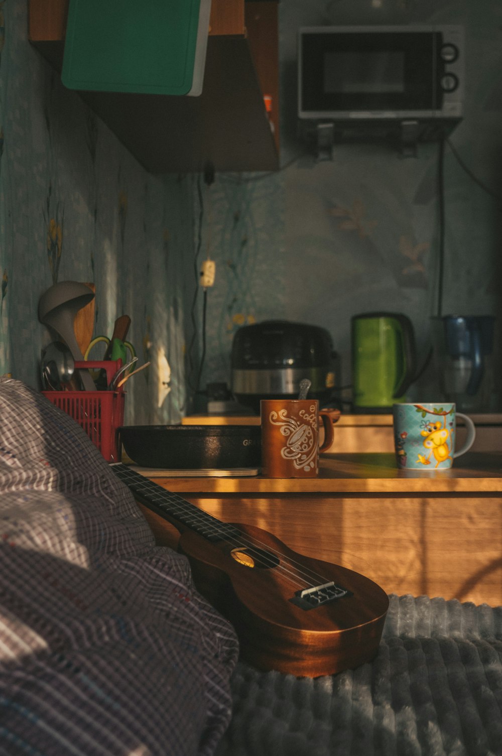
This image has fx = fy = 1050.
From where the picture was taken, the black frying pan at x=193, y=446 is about 1.344 m away.
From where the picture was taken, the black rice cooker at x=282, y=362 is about 2.155 m away.
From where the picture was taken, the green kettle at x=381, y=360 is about 2.279 m away.
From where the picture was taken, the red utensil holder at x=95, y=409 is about 1.344 m away.
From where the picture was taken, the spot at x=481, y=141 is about 2.577 m away.
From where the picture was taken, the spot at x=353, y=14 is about 2.544 m away.
